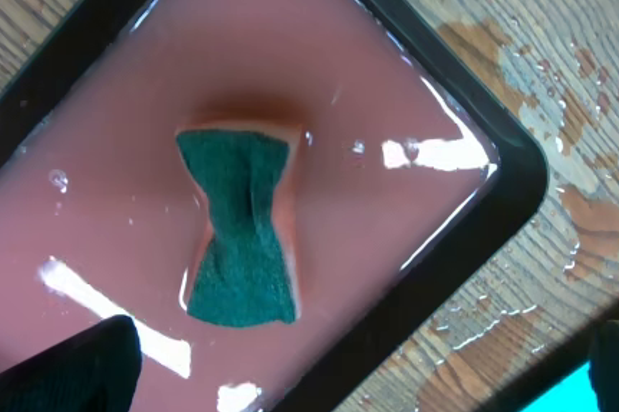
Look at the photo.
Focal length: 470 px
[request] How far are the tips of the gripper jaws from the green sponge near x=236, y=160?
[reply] 4.6 inches.
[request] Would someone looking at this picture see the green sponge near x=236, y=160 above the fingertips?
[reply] Yes.
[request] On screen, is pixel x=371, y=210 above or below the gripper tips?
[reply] Above.
